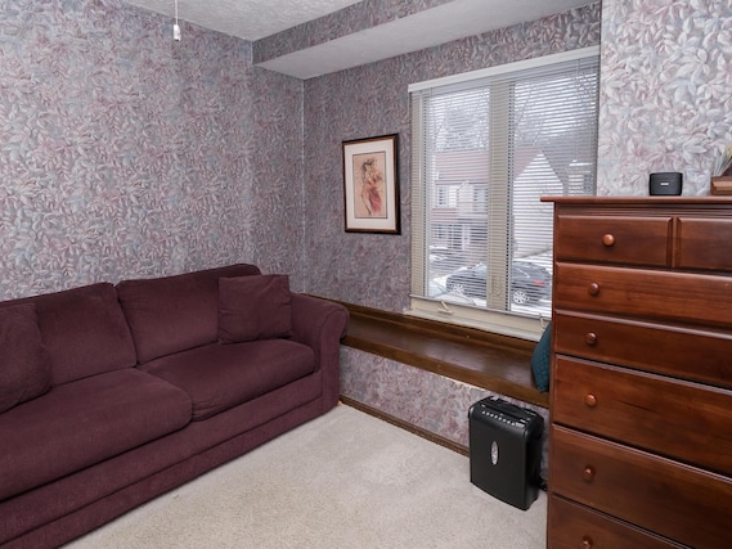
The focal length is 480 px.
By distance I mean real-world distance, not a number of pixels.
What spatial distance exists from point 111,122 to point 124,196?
458mm

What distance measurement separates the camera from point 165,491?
2.38 meters

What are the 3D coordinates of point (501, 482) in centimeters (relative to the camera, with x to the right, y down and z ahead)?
(64, 99, 228)

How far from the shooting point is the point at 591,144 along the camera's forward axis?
262 centimetres

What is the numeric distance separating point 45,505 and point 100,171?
6.42 ft

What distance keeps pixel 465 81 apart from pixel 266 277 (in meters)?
1.83

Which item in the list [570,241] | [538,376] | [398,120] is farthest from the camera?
[398,120]

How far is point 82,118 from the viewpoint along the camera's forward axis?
9.67 ft

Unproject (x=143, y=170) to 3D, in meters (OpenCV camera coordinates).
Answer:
(-1.48, -0.70, 3.24)

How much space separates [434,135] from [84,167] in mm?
2248

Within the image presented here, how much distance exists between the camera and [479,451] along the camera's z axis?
2.36 metres

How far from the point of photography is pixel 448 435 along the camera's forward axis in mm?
2783

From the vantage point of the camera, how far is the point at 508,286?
3051 mm

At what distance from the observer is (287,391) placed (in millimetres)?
2894

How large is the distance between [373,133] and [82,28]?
6.42 ft

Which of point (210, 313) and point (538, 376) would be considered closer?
point (538, 376)

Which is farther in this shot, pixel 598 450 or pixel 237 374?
pixel 237 374

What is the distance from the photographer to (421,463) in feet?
8.60

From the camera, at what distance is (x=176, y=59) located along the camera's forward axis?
11.0 ft

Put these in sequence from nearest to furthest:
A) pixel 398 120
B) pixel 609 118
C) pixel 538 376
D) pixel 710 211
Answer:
pixel 710 211 → pixel 609 118 → pixel 538 376 → pixel 398 120

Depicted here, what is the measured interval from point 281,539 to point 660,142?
225 centimetres

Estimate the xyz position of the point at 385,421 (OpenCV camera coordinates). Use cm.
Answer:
(13, 94, 311)

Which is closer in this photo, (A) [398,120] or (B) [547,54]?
(B) [547,54]
